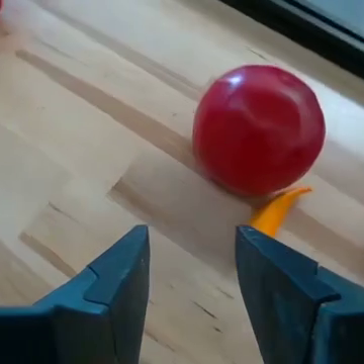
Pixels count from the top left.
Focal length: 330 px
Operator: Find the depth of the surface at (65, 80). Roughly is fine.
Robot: about 21 cm
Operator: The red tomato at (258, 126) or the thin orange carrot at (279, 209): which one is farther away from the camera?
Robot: the thin orange carrot
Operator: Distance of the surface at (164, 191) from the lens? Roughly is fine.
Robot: about 19 cm
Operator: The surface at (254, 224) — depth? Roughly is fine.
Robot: about 18 cm
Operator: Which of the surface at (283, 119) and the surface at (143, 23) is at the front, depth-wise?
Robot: the surface at (283, 119)
